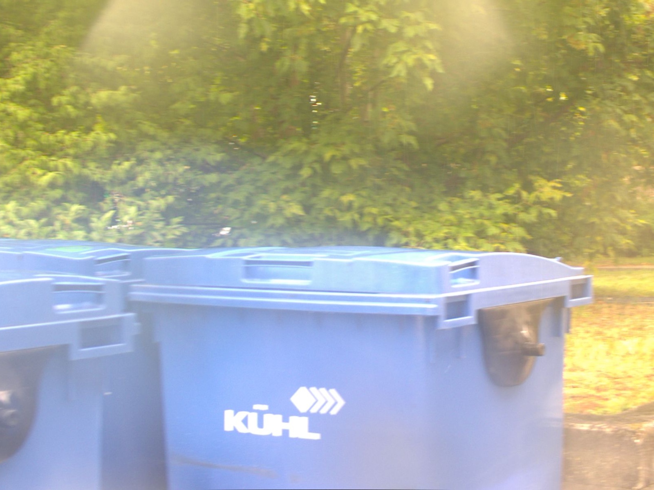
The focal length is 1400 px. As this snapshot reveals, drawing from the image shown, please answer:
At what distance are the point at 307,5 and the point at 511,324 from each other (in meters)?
3.46

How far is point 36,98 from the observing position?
842 centimetres

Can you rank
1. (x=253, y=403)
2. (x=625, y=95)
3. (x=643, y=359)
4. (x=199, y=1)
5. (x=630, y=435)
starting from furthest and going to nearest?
1. (x=625, y=95)
2. (x=199, y=1)
3. (x=643, y=359)
4. (x=630, y=435)
5. (x=253, y=403)

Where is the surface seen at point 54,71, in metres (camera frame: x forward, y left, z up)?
(8.28, 1.61, 1.02)

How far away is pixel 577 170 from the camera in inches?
397

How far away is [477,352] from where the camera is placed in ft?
13.6

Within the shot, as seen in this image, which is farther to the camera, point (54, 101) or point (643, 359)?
point (54, 101)

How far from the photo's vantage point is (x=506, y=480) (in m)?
4.28

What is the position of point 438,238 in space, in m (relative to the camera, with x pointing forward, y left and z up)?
(8.48, -0.67, 0.04)

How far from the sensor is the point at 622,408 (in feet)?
18.1

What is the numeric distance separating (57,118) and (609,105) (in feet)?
12.2

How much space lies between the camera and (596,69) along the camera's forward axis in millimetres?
10052

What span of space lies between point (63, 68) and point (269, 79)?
1739 mm

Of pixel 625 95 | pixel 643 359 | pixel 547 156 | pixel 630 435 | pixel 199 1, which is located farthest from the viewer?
pixel 547 156

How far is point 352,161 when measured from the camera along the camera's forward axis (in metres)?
8.77

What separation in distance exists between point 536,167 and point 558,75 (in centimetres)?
75

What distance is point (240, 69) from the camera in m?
9.75

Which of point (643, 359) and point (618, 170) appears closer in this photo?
point (643, 359)

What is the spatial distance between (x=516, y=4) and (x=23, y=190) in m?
3.64

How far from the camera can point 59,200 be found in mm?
8213

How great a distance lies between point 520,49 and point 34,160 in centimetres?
346

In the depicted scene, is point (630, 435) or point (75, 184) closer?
point (630, 435)

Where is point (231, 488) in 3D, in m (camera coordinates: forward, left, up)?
(4.39, 0.30, -0.76)
